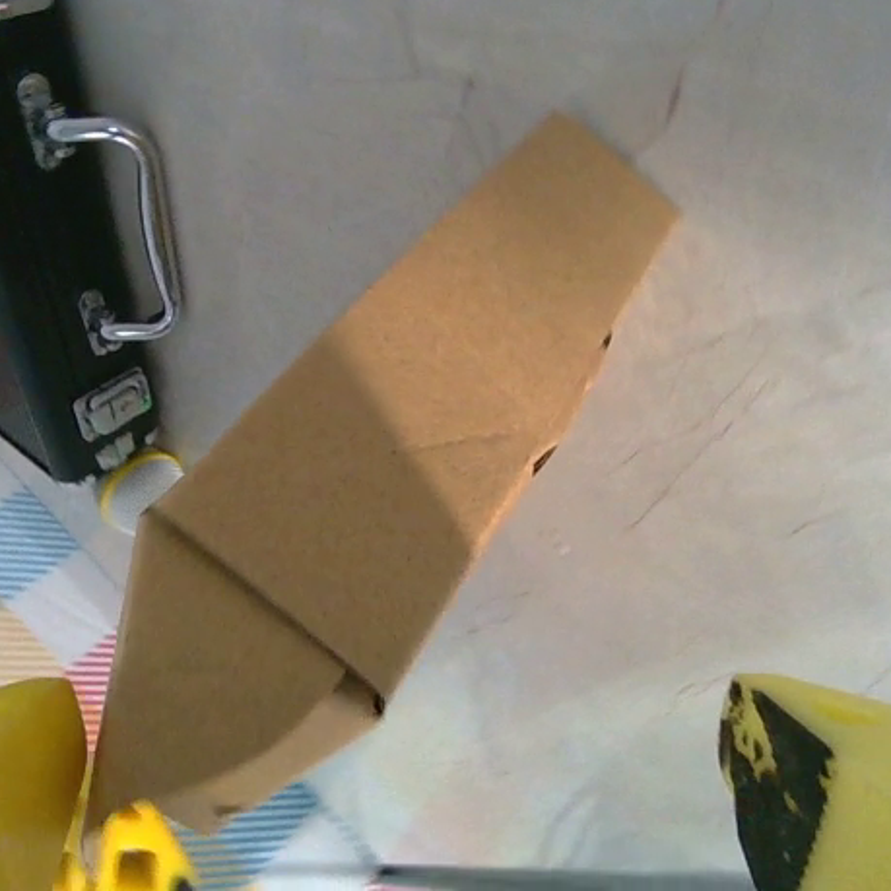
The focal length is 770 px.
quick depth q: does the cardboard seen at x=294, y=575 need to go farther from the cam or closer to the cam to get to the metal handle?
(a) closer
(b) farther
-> (b)
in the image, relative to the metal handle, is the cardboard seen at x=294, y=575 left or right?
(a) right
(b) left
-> (a)
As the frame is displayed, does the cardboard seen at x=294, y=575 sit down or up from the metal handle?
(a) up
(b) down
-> (b)
